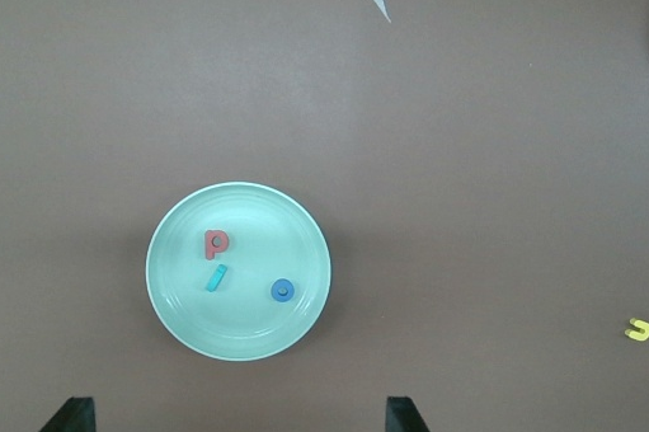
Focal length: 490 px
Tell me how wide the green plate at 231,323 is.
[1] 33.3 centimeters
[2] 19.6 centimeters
2
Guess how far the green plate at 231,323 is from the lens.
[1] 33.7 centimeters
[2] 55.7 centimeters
2
